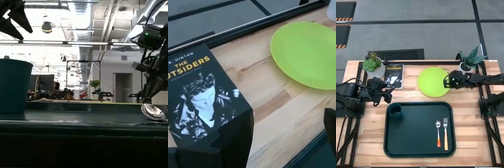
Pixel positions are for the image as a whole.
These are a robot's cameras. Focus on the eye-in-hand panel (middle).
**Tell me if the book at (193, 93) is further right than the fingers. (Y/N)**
N

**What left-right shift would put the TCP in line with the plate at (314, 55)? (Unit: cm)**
Around 10.7cm to the right.

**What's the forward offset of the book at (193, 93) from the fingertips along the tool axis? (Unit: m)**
Approximately 0.209m.

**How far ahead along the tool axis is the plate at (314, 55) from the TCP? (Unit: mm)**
Still 374mm.

